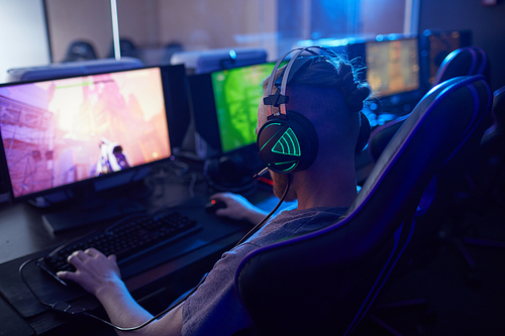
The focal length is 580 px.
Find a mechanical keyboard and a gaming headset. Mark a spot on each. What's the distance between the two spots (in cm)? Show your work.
Mechanical keyboard: pixel (126, 238), depth ≈ 127.3 cm
Gaming headset: pixel (292, 126), depth ≈ 96.7 cm
Offset across the image ≈ 41.1 cm
Depth offset = 127.3 - 96.7 = 30.6 cm
Total distance = √(offset across the image² + depth offset²) = √(41.1² + 30.6²) = 51.2 cm
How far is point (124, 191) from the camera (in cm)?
165.2
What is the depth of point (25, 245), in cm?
130.6
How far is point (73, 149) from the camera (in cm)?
138.8
